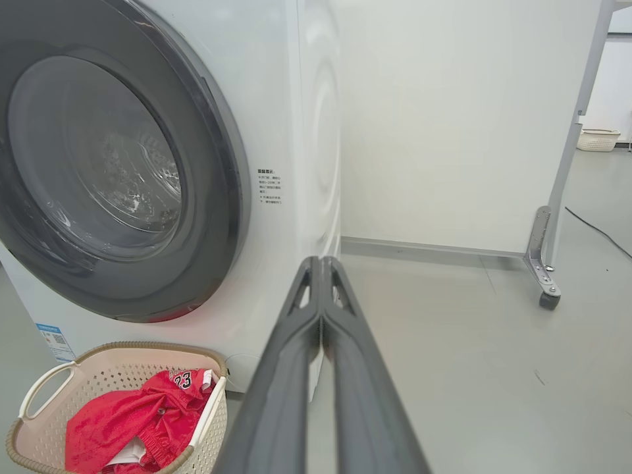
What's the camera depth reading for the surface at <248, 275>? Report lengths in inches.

18.7

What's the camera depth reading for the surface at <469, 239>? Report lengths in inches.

38.7

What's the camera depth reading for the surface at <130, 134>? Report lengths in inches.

18.1

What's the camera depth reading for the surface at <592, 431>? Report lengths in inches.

21.2

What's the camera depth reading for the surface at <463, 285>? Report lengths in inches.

38.2

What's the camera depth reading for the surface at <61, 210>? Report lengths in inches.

20.5

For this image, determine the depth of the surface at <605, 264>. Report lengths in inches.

40.6

